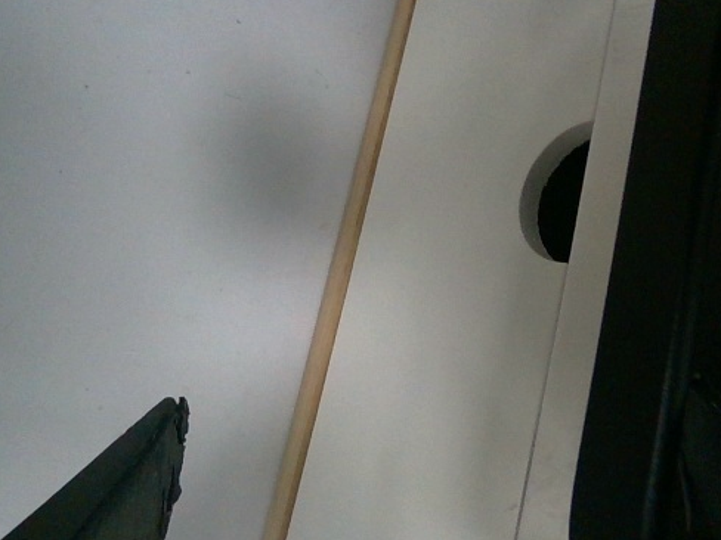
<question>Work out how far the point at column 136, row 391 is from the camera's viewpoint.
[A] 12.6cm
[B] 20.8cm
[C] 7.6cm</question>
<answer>B</answer>
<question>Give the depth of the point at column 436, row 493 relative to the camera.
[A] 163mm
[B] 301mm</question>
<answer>A</answer>
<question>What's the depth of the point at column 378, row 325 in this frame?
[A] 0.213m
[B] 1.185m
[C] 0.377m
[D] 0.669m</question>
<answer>A</answer>
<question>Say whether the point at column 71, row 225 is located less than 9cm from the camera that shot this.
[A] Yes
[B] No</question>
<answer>B</answer>
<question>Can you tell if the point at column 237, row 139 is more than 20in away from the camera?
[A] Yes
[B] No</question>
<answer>B</answer>
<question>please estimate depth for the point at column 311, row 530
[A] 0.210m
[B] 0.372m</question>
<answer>A</answer>
